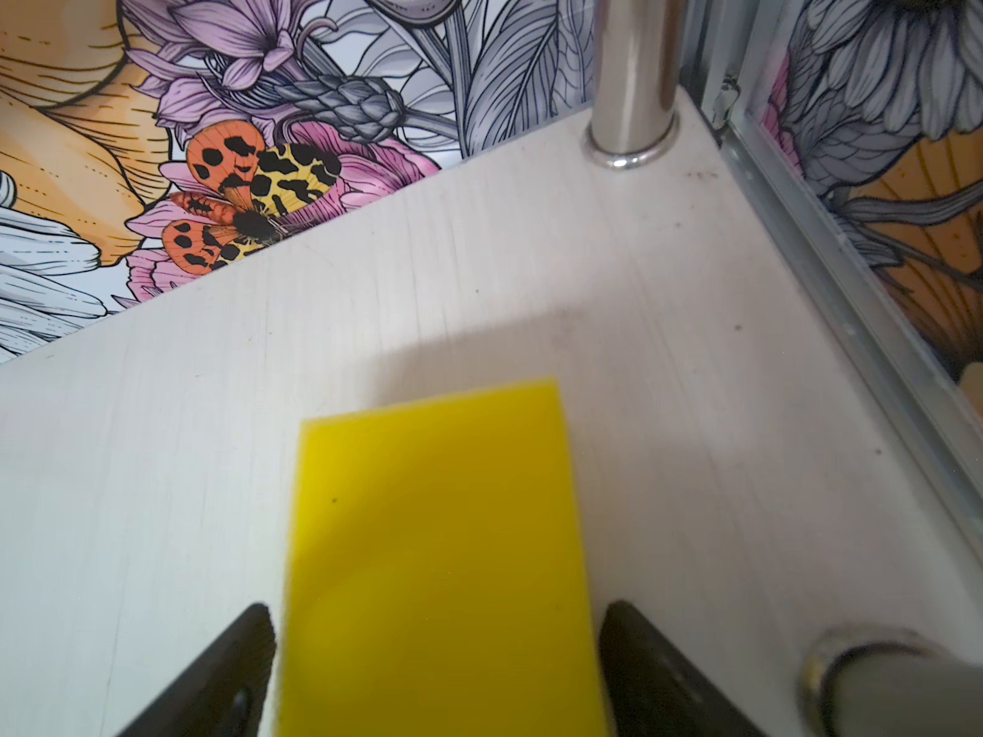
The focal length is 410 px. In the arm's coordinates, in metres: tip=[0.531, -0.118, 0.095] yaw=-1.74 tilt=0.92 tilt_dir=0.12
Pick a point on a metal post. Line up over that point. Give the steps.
Metal post: pixel (632, 83)
Spot straight below the gripper: (441, 621)
Offset right in the picture ~ 0.063 m
Offset up in the picture ~ 0.142 m
Picture right, in the arm's axes = (cos(yaw), sin(yaw)) = (cos(-1.74), sin(-1.74)) = (-0.168, -0.986)
Picture up, in the arm's axes = (-sin(yaw), cos(yaw)) = (0.986, -0.168)
Move = offset right * picture right + offset up * picture up = 0.063 * (-0.168, -0.986) + 0.142 * (0.986, -0.168) = (0.129, -0.086) m
Goal = tip + move = (0.531, -0.118) + (0.129, -0.086) = (0.660, -0.204) m
Length of the move = sqrt(0.129**2 + (-0.086)**2) = 0.155 m
Lined up already (within 0.02 m)? 0.155 >= 0.02, so no
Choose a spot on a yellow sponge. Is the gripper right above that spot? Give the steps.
Yellow sponge: pixel (432, 524)
Spot straight below the gripper: (441, 621)
Offset right in the picture ~ 0.001 m
Offset up in the picture ~ 0.018 m
Picture right, in the arm's axes = (cos(yaw), sin(yaw)) = (cos(-1.74), sin(-1.74)) = (-0.168, -0.986)
Picture up, in the arm's axes = (-sin(yaw), cos(yaw)) = (0.986, -0.168)
Move = offset right * picture right + offset up * picture up = 0.001 * (-0.168, -0.986) + 0.018 * (0.986, -0.168) = (0.018, -0.004) m
Goal = tip + move = (0.531, -0.118) + (0.018, -0.004) = (0.549, -0.122) m
Length of the move = sqrt(0.018**2 + (-0.004)**2) = 0.018 m
Lined up (within 0.02 m)? 0.018 < 0.02, so yes
